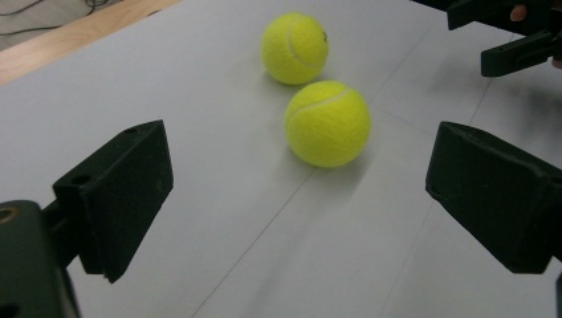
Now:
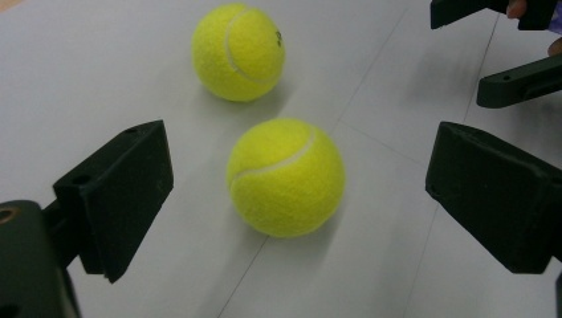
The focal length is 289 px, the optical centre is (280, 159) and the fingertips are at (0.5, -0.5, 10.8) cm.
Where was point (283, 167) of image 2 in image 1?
[327, 103]
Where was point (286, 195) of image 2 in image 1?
[329, 121]
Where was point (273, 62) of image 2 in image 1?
[320, 52]
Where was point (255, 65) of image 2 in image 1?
[307, 52]
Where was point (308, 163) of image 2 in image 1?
[344, 102]
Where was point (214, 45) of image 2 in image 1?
[279, 38]
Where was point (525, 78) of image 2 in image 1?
[517, 48]
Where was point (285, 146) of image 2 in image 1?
[329, 91]
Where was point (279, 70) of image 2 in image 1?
[324, 59]
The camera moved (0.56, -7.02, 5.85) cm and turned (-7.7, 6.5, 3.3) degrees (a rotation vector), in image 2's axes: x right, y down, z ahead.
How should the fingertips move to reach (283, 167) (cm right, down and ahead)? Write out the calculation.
In image 1: (327, 103)
Lens distortion: small
Corrected for the turn = (327, 103) rotated by (7.7, -6.5, -3.3) degrees = (290, 60)
Shift in y = 60 - 167 = -107 px
Pixels from centre = 60 - 159 = -99 px
Depth = (focal length * move down - pixels from centre * move ahead) / shift = (289 * (-7.02) - (-99) * 5.85) / (-107) = (-2028.78 - (-579.15)) / (-107) = -1449.63 / (-107) = 13.5 cm
Right of the camera = (x - centre x) * depth / focal length = (283 - 280) * 13.5 / 289 = 0.1 cm
Down from the camera = (y - centre y) * depth / focal length = (167 - 159) * 13.5 / 289 = 0.4 cm
From the fingertips = (right, down, depth) - fingertips = (0.1, 0.4, 13.5) - (0.5, -0.5, 10.8) = (-0.4, 0.9, 2.7) cm
Between the fingers? no
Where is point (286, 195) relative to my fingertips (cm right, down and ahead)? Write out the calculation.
In image 1: (329, 121)
Lens distortion: small
Corrected for the turn = (329, 121) rotated by (7.7, -6.5, -3.3) degrees = (293, 79)
Shift in y = 79 - 195 = -116 px
Pixels from centre = 79 - 159 = -80 px
Depth = (focal length * move down - pixels from centre * move ahead) / shift = (289 * (-7.02) - (-80) * 5.85) / (-116) = (-2028.78 - (-468)) / (-116) = -1560.78 / (-116) = 13.5 cm
Right of the camera = (x - centre x) * depth / focal length = (286 - 280) * 13.5 / 289 = 0.3 cm
Down from the camera = (y - centre y) * depth / focal length = (195 - 159) * 13.5 / 289 = 1.7 cm
From the fingertips = (right, down, depth) - fingertips = (0.3, 1.7, 13.5) - (0.5, -0.5, 10.8) = (-0.2, 2.2, 2.7) cm
Between the fingers? no
